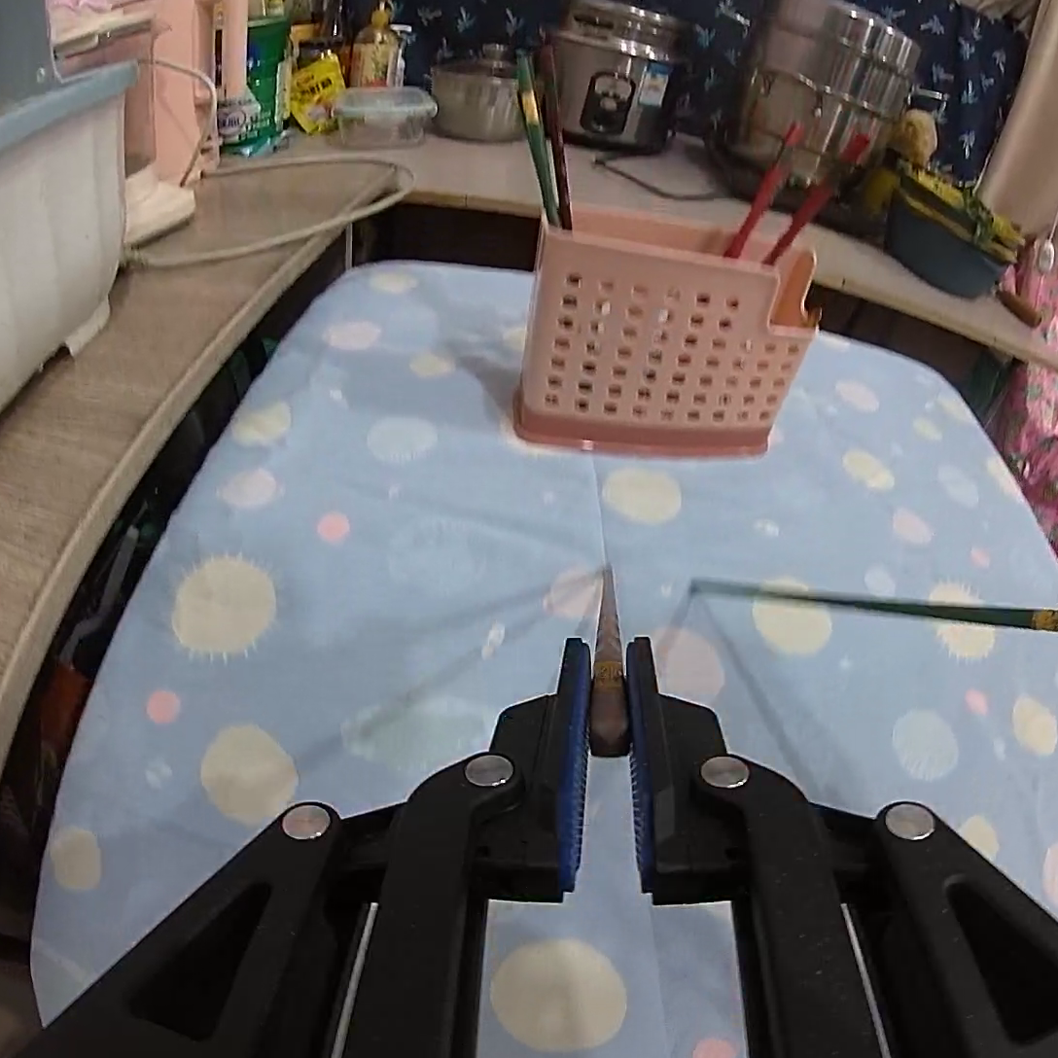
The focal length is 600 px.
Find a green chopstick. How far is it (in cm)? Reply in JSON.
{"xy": [527, 80], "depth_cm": 27.7}
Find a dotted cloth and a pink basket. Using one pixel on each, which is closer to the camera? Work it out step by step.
Dotted cloth: pixel (370, 572), depth ≈ 29.9 cm
Pink basket: pixel (656, 343), depth ≈ 35.0 cm
Compare the depths: 29.9 < 35.0
Closer to the camera: dotted cloth
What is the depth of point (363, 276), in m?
0.517
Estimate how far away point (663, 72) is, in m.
0.770
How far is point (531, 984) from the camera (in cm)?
17.9
